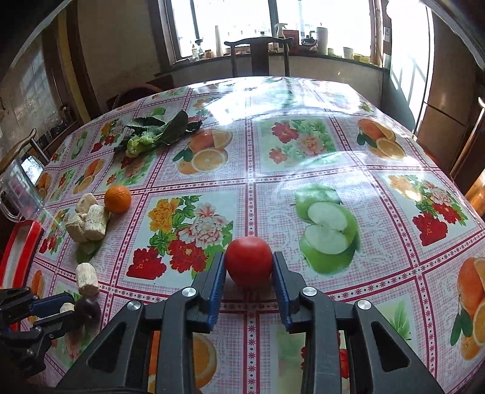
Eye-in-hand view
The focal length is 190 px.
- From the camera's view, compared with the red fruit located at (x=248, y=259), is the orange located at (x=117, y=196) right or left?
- left
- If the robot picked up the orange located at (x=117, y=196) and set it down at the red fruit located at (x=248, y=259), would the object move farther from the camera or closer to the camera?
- closer
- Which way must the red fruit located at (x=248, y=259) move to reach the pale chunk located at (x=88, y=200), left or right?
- left
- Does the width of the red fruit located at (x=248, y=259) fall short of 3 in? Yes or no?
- yes
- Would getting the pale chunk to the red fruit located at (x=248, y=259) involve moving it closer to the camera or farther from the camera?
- closer
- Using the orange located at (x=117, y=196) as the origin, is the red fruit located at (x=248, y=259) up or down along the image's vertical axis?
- down
